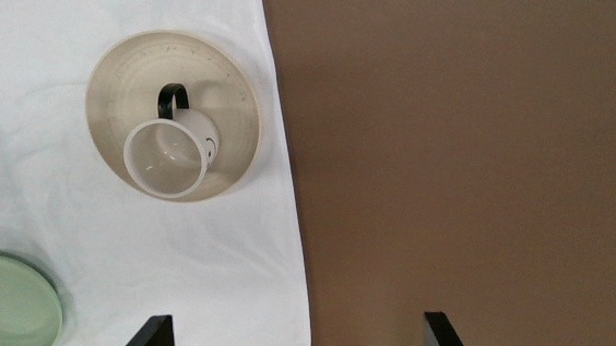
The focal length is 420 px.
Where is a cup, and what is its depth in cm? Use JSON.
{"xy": [169, 152], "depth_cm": 56.6}
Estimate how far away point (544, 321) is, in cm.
64.7
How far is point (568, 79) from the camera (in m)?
0.525
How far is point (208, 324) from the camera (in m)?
0.662
